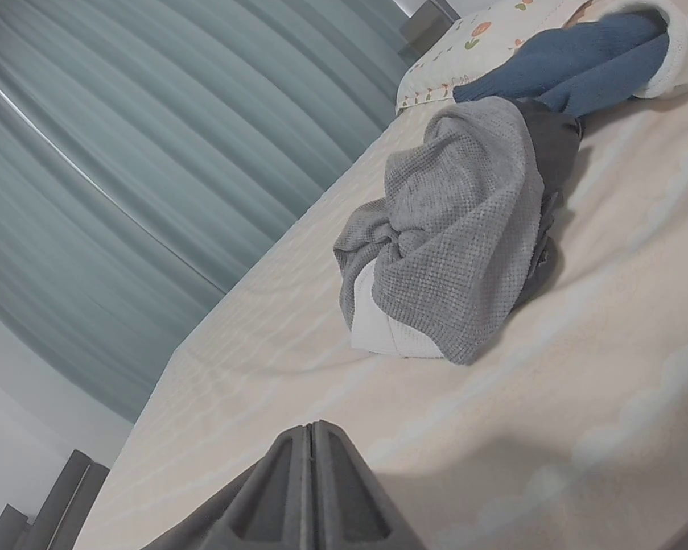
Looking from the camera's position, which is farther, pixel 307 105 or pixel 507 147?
pixel 307 105

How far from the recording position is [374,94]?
1.32 metres

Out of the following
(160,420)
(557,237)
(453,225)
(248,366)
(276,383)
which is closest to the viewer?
(453,225)

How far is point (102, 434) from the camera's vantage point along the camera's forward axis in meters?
1.64

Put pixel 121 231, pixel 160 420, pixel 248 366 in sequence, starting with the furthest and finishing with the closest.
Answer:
1. pixel 121 231
2. pixel 160 420
3. pixel 248 366

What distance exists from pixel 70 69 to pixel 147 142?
64.6 centimetres

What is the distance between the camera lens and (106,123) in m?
1.10

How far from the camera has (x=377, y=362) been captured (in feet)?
0.84

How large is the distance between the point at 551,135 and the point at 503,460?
23.3 cm

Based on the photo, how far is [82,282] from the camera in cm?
139.2

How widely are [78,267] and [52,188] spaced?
0.50 m

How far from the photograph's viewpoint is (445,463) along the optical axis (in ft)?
0.51

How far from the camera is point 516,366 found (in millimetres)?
167

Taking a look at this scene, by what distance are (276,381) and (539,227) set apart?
13.58 inches

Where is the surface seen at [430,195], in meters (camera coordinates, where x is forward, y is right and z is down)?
(0.213, 0.065, -0.058)

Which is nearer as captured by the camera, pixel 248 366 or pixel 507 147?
pixel 507 147

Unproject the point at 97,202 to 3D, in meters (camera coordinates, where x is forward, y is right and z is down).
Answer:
(1.247, -1.335, -0.407)

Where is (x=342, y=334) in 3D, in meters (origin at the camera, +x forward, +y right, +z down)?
(0.341, -0.001, 0.069)

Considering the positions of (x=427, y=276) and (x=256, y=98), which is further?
(x=256, y=98)

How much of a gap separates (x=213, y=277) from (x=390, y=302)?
1.52m

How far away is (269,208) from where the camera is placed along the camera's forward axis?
1.43 meters

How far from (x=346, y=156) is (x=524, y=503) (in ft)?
4.80

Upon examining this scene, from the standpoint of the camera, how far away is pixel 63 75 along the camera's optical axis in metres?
0.93
